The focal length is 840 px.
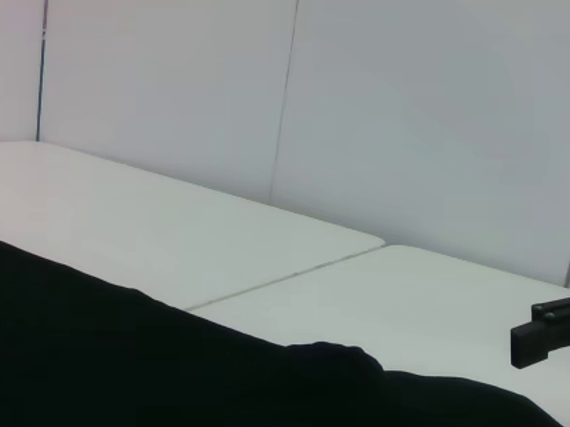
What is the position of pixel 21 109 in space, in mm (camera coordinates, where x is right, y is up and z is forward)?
(-352, 139, 1147)

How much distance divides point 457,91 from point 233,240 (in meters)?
0.287

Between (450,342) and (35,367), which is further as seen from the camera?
(450,342)

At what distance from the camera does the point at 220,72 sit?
1.034 m

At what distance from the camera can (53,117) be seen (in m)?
1.163

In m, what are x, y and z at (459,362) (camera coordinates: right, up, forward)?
(0.127, -0.109, 0.606)

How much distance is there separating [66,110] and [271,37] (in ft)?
1.076

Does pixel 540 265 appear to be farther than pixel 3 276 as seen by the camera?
Yes

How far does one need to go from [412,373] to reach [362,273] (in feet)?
0.782

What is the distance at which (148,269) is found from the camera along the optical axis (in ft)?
2.326

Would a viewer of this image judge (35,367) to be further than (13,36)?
No

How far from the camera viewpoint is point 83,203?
88.9cm

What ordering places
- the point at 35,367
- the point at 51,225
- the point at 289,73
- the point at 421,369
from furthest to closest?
1. the point at 289,73
2. the point at 51,225
3. the point at 421,369
4. the point at 35,367

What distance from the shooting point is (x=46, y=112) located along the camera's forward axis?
1165mm

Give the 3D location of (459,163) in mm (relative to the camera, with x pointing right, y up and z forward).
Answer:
(187, 54, 904)

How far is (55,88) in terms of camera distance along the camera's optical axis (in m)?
1.153

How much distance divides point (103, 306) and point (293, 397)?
179mm

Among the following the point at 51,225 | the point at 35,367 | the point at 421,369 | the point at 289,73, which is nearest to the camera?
the point at 35,367

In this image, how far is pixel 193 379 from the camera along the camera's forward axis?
1.650 feet

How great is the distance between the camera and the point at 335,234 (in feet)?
3.041

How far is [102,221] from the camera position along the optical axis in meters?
0.829

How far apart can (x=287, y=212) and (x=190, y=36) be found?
251 mm

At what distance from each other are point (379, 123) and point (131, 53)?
1.150 ft
